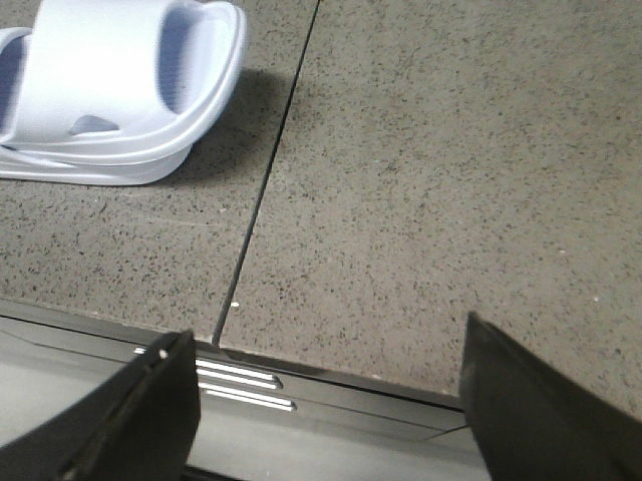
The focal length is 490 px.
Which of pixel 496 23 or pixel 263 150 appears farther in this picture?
pixel 496 23

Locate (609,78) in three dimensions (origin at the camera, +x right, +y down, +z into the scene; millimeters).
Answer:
(220, -113, 376)

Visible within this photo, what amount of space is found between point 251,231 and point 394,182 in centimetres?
10.4

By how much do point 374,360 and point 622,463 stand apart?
234mm

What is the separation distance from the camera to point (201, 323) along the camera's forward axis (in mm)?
302

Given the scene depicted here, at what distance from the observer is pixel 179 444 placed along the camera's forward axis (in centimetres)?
10.3

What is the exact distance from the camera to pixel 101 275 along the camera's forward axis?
0.317 metres

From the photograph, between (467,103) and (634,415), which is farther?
(467,103)

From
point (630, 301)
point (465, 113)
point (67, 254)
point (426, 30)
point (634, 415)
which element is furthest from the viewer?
point (426, 30)

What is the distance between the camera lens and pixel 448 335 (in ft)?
0.970

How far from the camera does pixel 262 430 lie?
1.038 m

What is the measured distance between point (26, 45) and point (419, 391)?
1.089 ft

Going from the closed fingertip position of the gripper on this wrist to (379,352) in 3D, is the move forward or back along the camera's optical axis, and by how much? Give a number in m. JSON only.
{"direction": "forward", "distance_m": 0.176}

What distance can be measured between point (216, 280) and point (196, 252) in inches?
0.96

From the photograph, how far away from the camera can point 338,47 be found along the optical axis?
1.302 feet

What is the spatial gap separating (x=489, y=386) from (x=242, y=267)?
235 mm

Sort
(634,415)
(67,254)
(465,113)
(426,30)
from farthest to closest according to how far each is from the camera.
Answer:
(426,30) > (465,113) > (67,254) > (634,415)

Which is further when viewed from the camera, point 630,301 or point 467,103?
point 467,103

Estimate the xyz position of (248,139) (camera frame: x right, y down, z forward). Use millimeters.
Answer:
(-51, -65, 360)

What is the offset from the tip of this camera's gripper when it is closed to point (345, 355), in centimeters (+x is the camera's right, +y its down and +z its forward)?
(1.3, 4.3, 17.6)

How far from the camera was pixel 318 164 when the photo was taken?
349mm

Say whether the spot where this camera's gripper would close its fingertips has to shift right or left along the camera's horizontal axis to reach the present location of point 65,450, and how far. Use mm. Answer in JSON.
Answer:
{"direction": "left", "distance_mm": 38}

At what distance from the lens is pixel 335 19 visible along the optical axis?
410 millimetres

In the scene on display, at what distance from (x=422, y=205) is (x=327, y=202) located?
0.064 metres

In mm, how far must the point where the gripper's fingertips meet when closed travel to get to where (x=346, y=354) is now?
181

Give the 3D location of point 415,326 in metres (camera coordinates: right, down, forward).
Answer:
(0.059, 0.059, 0.298)

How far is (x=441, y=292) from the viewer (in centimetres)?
30.7
